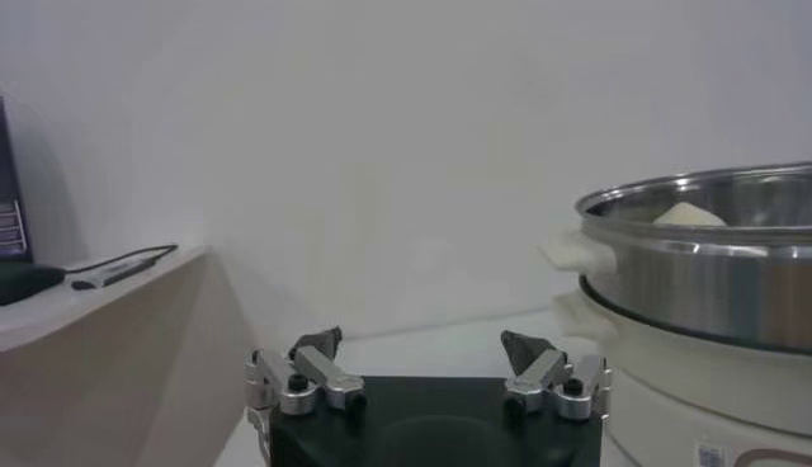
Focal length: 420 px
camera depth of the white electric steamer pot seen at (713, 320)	26.1 cm
